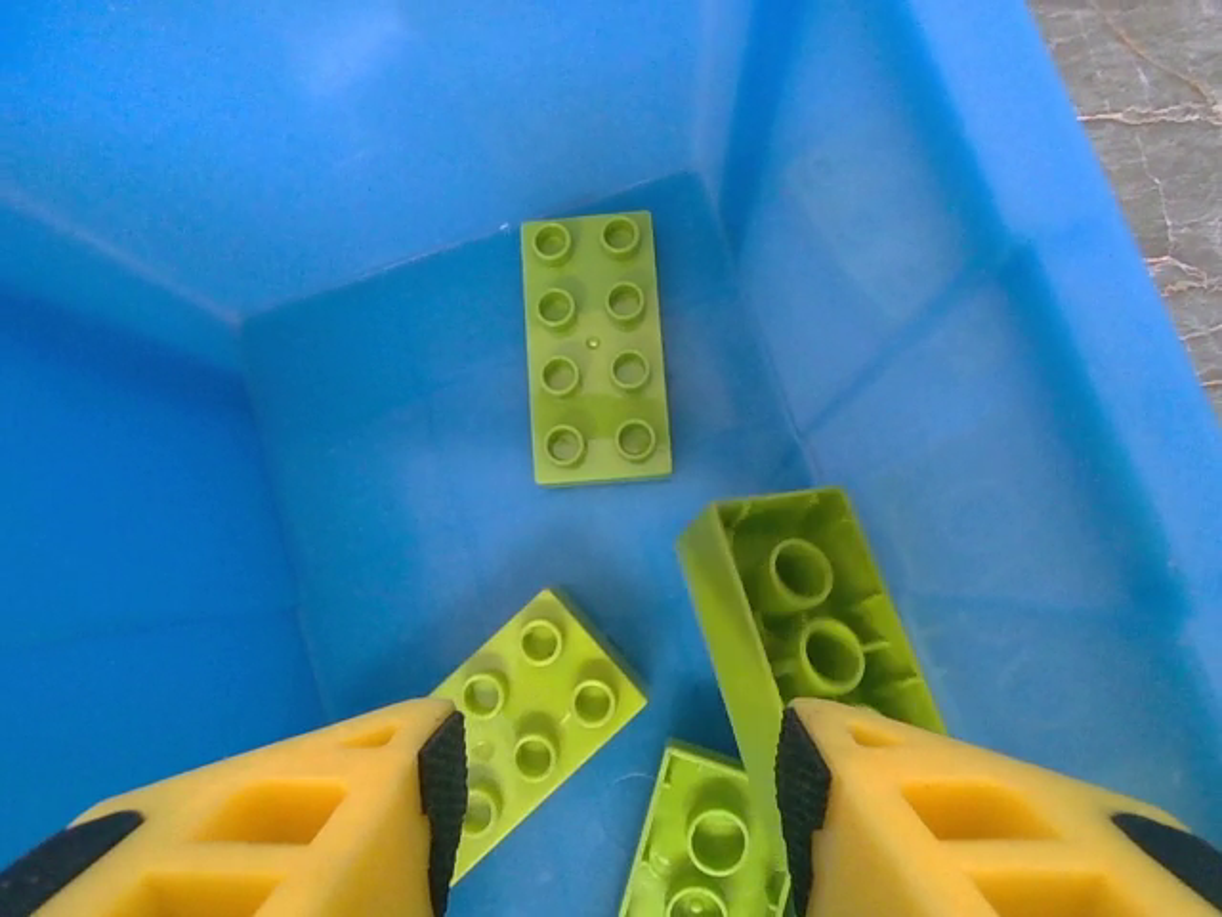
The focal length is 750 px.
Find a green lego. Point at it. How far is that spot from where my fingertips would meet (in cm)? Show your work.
Where the fingertips would meet: pixel (621, 733), depth ≈ 9.3 cm
Green lego: pixel (600, 421), depth ≈ 17.2 cm
Ahead = object depth − fingertip depth = 17.2 − 9.3 = 7.9 cm
Right of the fingertips ≈ -0.5 cm
Down from the fingertips ≈ -4.2 cm
Total distance = √(ahead² + right² + down²) = √(7.9² + (-0.5)² + (-4.2)²) = 9.0 cm
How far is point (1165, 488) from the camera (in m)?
0.07
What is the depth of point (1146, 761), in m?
0.08
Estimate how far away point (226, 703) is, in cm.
14.0
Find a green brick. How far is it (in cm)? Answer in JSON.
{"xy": [701, 860], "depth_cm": 15.0}
